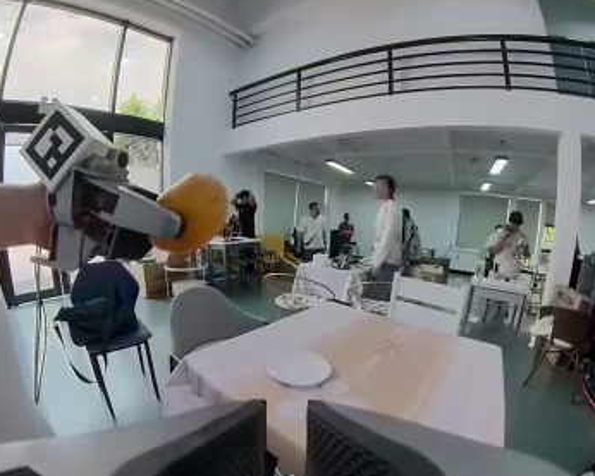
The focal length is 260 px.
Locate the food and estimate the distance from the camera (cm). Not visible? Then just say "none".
<195, 208>, 24.0 centimetres
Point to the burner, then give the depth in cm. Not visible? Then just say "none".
none
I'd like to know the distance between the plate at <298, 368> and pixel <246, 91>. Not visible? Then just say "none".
Just about 560.0 centimetres.
